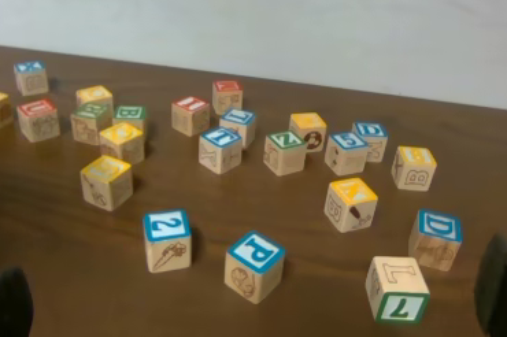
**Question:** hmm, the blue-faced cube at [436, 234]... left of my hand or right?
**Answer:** Right.

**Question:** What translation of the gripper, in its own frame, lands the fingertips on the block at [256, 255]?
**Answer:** 0.003 metres right, then 0.118 metres down, then 0.164 metres forward.

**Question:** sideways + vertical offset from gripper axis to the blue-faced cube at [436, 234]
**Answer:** 0.135 metres right, then 0.125 metres down.

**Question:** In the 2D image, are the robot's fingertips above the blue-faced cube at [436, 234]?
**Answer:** No.

